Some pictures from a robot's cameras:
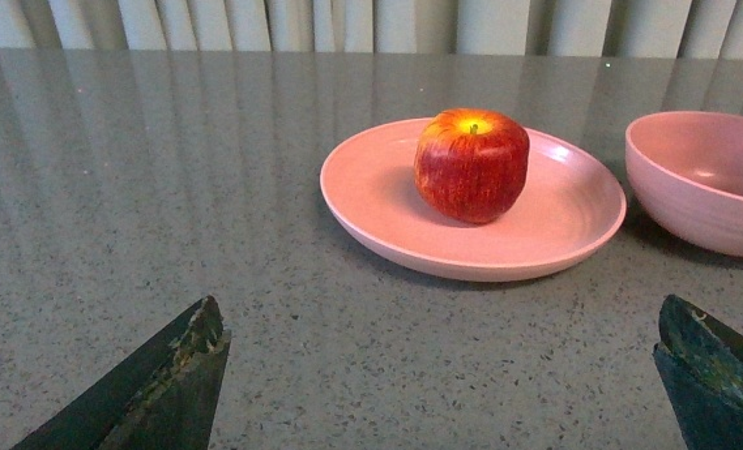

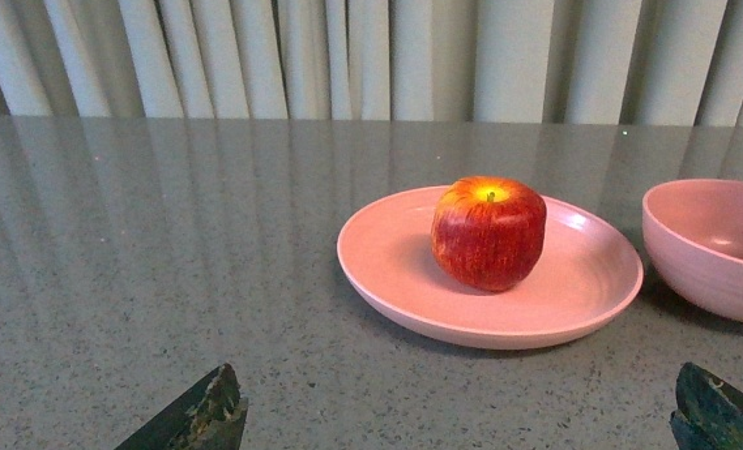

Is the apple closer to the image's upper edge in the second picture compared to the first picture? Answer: no
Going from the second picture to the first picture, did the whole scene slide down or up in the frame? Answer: up
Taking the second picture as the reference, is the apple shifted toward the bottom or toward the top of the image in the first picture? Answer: toward the top
